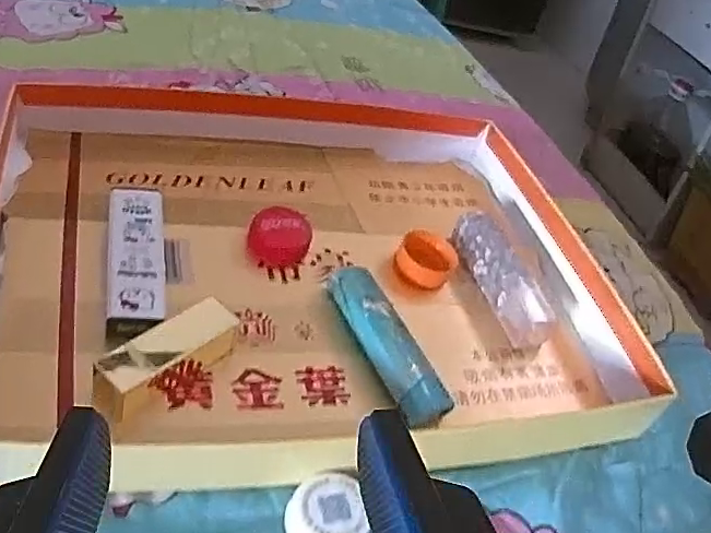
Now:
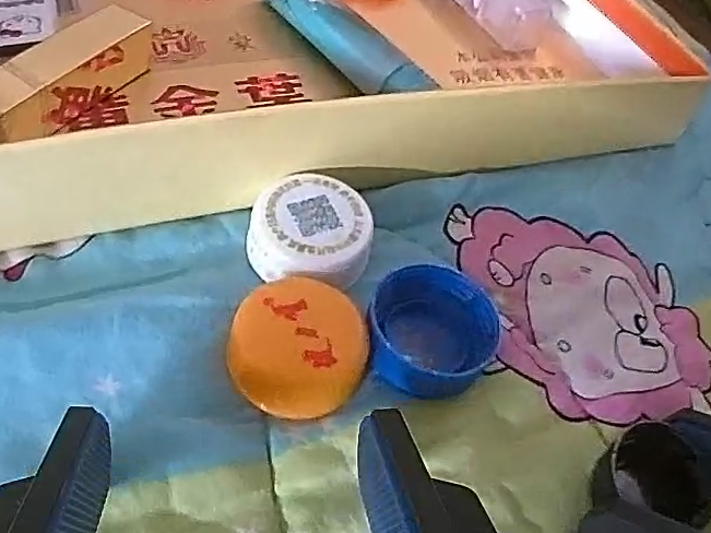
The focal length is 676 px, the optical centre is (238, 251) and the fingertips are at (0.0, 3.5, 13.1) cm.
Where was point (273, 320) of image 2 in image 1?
out of view
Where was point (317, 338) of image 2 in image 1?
out of view
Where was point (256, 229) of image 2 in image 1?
[293, 511]
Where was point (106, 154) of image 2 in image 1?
[195, 449]
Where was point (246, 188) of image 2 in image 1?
[290, 476]
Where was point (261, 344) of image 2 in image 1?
out of view
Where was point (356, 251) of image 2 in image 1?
out of view
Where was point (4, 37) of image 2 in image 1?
[125, 308]
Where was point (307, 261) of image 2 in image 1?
out of view
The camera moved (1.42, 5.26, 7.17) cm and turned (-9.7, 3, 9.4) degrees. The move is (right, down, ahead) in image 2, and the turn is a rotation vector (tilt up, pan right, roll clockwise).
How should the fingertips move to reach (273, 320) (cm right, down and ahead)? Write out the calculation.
Same point in image 1: out of view, so can't triangulate
Estimated depth ≈ 14.0 cm
Right of the camera = (x - centre x) * depth / focal length = (273 - 238) * 14.0 / 676 = 0.7 cm
Down from the camera = (y - centre y) * depth / focal length = (320 - 251) * 14.0 / 676 = 1.4 cm
From the fingertips = (right, down, depth) - fingertips = (0.7, 1.4, 14.0) - (0.0, 3.5, 13.1) = (0.7, -2.1, 0.9) cm
Between the fingers? maybe
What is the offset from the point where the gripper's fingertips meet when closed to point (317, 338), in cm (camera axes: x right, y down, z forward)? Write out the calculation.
Same point in image 1: out of view, so can't triangulate
Estimated depth ≈ 13.8 cm
Right of the camera = (x - centre x) * depth / focal length = (317 - 238) * 13.8 / 676 = 1.6 cm
Down from the camera = (y - centre y) * depth / focal length = (338 - 251) * 13.8 / 676 = 1.8 cm
From the fingertips = (right, down, depth) - fingertips = (1.6, 1.8, 13.8) - (0.0, 3.5, 13.1) = (1.6, -1.7, 0.7) cm
Between the fingers? maybe
